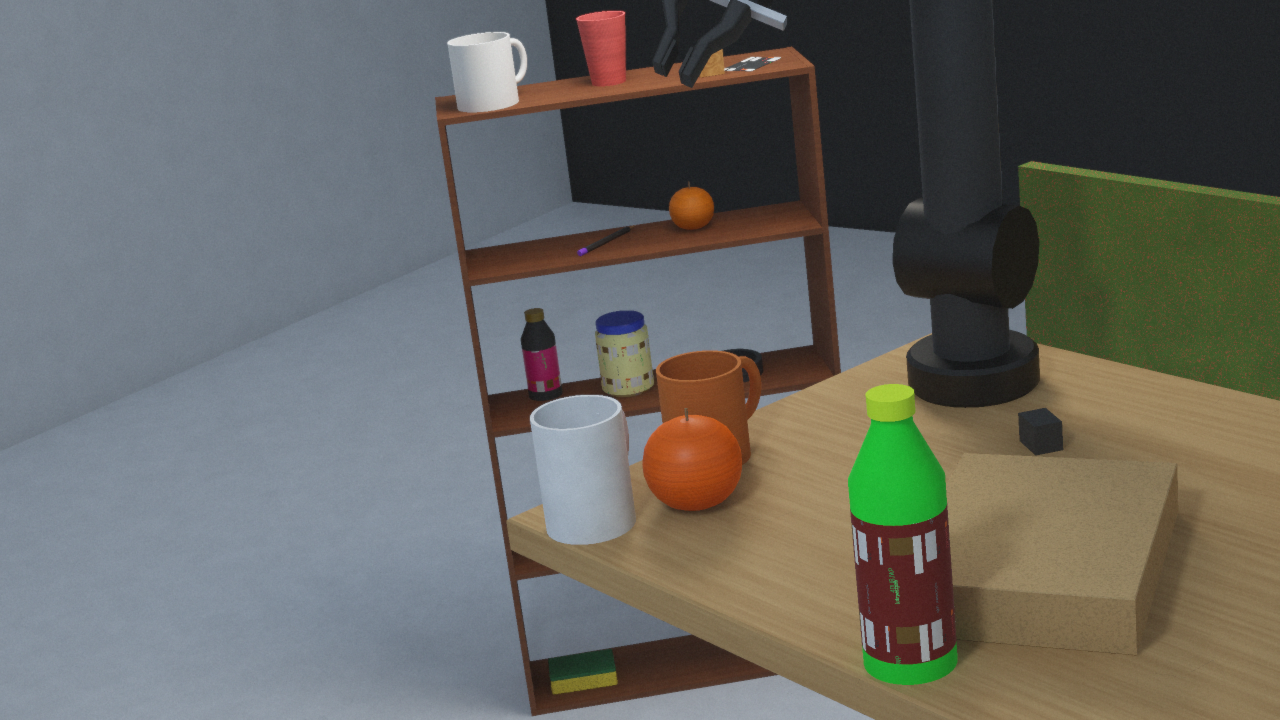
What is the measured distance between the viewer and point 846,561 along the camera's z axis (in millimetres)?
1360

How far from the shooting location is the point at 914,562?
3.799ft

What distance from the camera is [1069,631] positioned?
1200 millimetres

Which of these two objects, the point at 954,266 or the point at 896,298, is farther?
the point at 896,298

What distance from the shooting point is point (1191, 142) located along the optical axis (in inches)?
178.99

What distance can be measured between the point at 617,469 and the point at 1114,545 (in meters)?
0.39

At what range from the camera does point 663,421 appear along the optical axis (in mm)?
1547

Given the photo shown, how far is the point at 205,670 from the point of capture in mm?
3235

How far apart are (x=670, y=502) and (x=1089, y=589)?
1.227 ft

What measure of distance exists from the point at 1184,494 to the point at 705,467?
1.188 ft

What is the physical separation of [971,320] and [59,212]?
3.30 m

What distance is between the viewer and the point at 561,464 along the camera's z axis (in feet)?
4.66

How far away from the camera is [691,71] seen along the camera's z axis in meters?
1.24

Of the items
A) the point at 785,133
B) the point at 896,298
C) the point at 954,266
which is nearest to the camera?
the point at 954,266

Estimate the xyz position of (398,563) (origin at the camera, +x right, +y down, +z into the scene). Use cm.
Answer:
(-46.2, 39.0, 354.9)

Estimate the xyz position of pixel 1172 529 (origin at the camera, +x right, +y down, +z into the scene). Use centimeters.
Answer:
(38.5, 12.3, 134.0)

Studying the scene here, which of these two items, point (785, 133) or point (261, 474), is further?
point (785, 133)
